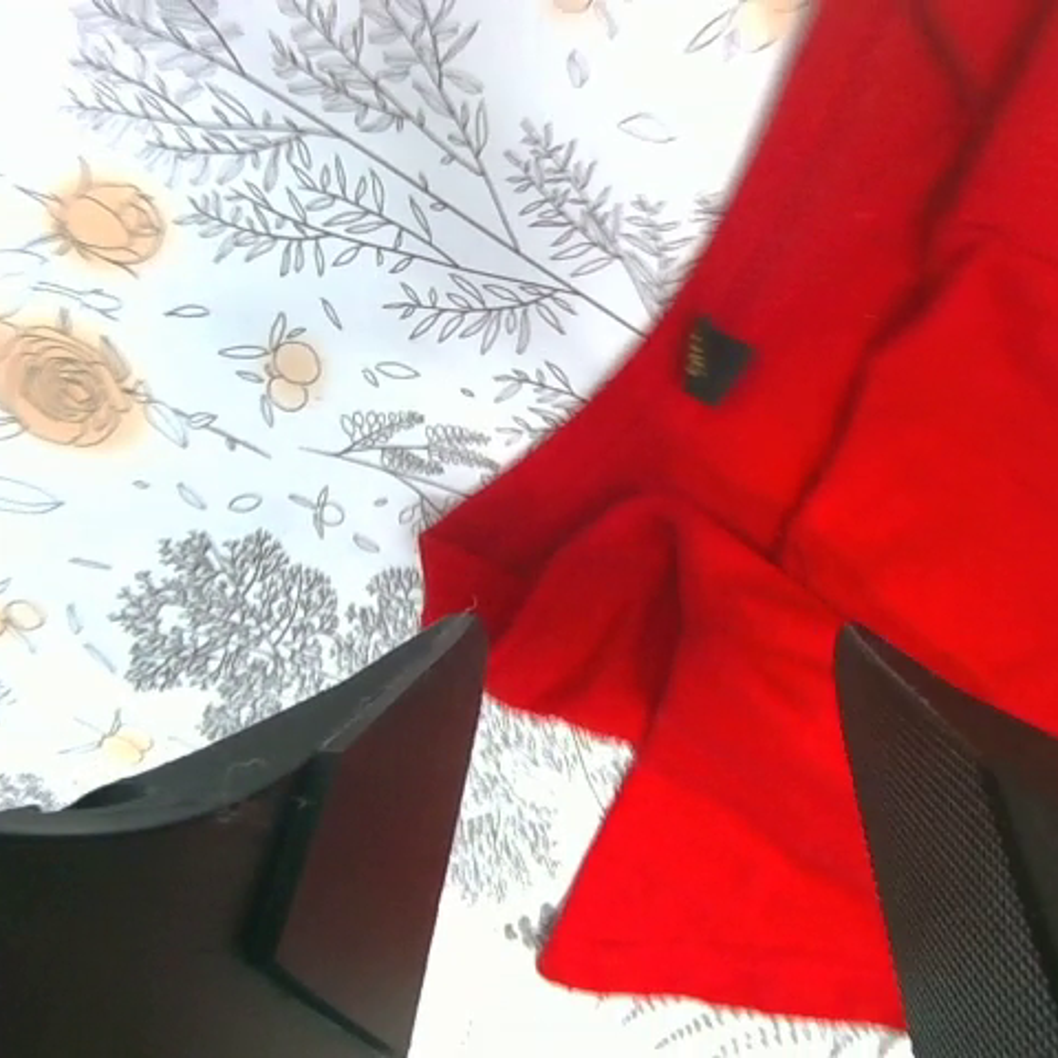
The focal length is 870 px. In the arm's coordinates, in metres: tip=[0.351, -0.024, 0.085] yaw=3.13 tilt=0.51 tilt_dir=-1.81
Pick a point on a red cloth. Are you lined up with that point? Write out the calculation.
Red cloth: at (1032, 397)
Going straight down, the gripper lands at: (623, 520)
Gap right in the image ≈ 0.094 m
Gap up in the image ≈ 0.028 m
Image right, in the arm's axes = (cos(yaw), sin(yaw)) = (cos(3.13), sin(3.13)) = (-1.000, 0.012)
Image up, in the arm's axes = (-sin(yaw), cos(yaw)) = (-0.012, -1.000)
Move = gap right × image right + gap up × image up = 0.094 × (-1.000, 0.012) + 0.028 × (-0.012, -1.000) = (-0.094, -0.027) m
Target = tip + move = (0.351, -0.024) + (-0.094, -0.027) = (0.257, -0.051) m
Distance to move = √((-0.094)² + (-0.027)²) = 0.098 m
Lined up (within 0.02 m)? 0.098 ≥ 0.02, so no
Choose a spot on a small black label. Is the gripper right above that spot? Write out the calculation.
Small black label: at (717, 364)
Going straight down, the gripper lands at: (623, 520)
Gap right in the image ≈ 0.022 m
Gap up in the image ≈ 0.035 m
Image right, in the arm's axes = (cos(yaw), sin(yaw)) = (cos(3.13), sin(3.13)) = (-1.000, 0.012)
Image up, in the arm's axes = (-sin(yaw), cos(yaw)) = (-0.012, -1.000)
Move = gap right × image right + gap up × image up = 0.022 × (-1.000, 0.012) + 0.035 × (-0.012, -1.000) = (-0.022, -0.035) m
Target = tip + move = (0.351, -0.024) + (-0.022, -0.035) = (0.329, -0.059) m
Distance to move = √((-0.022)² + (-0.035)²) = 0.041 m
Lined up (within 0.02 m)? 0.041 ≥ 0.02, so no
